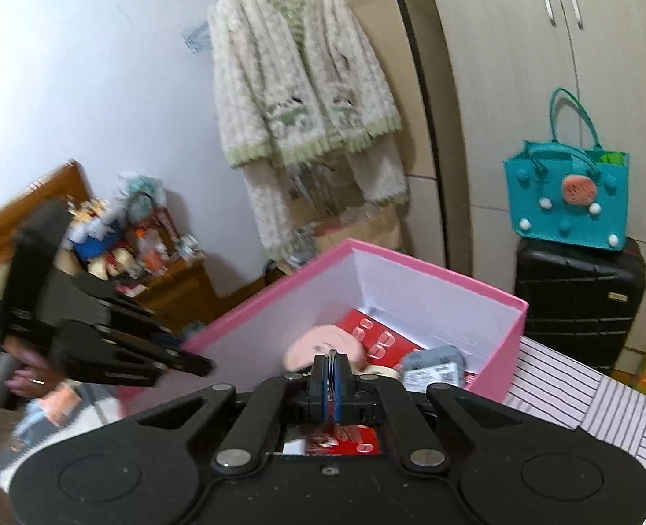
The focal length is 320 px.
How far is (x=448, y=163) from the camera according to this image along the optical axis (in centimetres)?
114.8

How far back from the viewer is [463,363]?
0.921 ft

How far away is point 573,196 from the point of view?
0.540 meters

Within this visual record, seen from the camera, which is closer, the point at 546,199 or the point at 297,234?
the point at 546,199

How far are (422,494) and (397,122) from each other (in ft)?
3.706

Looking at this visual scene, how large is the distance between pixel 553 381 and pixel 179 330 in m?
1.223

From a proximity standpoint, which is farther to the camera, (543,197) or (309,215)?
(309,215)

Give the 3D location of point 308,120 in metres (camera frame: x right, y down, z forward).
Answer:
(-0.046, -0.431, 0.930)

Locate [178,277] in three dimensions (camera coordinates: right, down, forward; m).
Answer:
(-0.540, 0.048, 1.137)

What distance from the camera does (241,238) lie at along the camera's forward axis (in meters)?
1.678

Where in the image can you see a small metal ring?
(333, 356)

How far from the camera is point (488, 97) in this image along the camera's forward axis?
75.2 cm

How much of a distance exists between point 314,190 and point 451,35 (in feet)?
3.419

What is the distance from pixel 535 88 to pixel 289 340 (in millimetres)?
860

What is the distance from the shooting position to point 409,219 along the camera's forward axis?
1.370 m

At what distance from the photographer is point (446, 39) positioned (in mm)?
734

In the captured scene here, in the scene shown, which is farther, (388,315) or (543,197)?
(543,197)

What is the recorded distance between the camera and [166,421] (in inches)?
2.69
